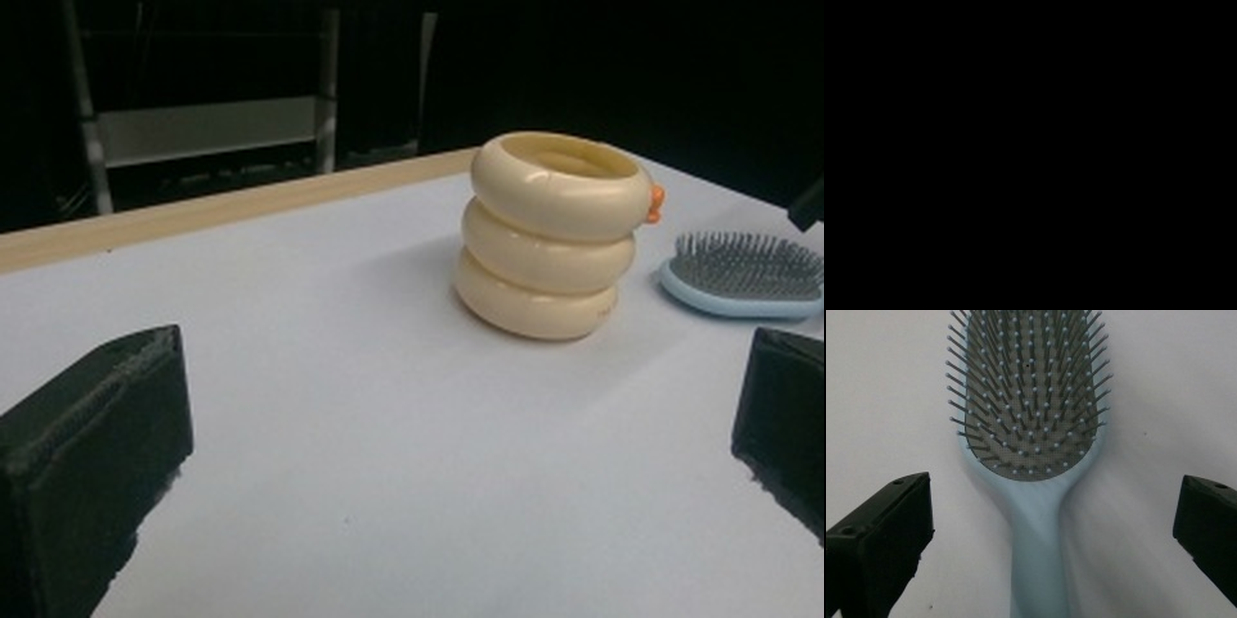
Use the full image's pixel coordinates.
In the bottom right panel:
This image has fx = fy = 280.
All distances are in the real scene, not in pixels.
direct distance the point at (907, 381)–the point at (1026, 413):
8.5 cm
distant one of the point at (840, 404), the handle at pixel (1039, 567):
the point at (840, 404)
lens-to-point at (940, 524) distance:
14.3 cm
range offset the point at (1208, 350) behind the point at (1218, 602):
2.8 cm
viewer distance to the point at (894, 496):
7.2 cm
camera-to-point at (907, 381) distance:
16.3 cm
